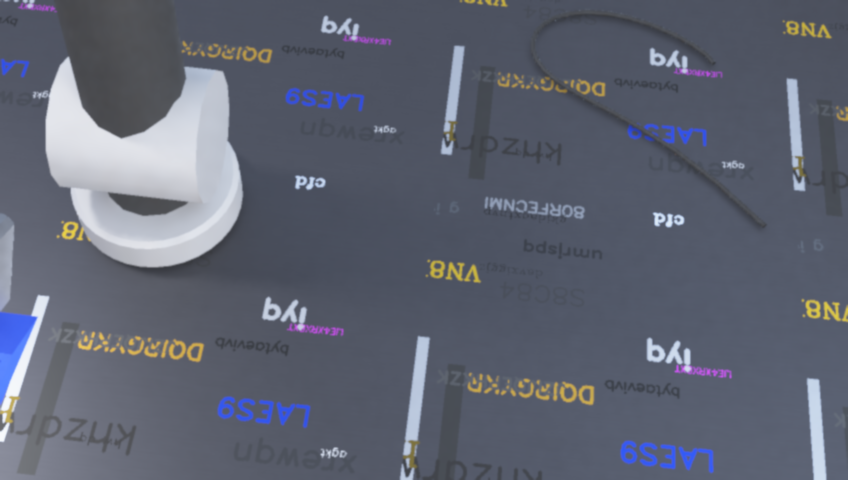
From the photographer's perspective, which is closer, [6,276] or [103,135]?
[6,276]

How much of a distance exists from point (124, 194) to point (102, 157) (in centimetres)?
6.0

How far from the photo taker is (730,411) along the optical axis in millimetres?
910

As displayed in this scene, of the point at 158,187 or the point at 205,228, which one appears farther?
the point at 205,228

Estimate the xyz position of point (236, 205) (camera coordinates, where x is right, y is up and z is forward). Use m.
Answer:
(-0.151, 0.028, 0.978)

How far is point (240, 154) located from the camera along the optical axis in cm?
102.7

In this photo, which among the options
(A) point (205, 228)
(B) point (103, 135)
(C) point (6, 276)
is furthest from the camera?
(A) point (205, 228)

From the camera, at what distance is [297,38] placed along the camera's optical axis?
1.098 meters

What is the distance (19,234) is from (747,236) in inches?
23.24

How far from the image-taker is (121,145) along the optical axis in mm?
872

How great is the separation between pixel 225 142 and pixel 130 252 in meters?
0.113

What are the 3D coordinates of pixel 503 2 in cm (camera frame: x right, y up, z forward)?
(7.4, 22.0, 112.8)

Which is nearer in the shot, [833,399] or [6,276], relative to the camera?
[6,276]

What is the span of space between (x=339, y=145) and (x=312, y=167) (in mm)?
32

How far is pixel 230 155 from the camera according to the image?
98.3cm

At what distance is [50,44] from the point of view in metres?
1.086

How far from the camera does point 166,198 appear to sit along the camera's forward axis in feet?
2.986

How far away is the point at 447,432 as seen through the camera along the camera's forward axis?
896 millimetres

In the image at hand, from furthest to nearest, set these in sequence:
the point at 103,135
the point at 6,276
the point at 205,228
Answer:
the point at 205,228 > the point at 103,135 > the point at 6,276

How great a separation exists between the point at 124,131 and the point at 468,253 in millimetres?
288

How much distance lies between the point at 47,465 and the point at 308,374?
7.80 inches

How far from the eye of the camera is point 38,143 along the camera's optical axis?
1027 millimetres

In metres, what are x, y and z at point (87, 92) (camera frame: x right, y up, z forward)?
(-0.234, 0.102, 0.845)
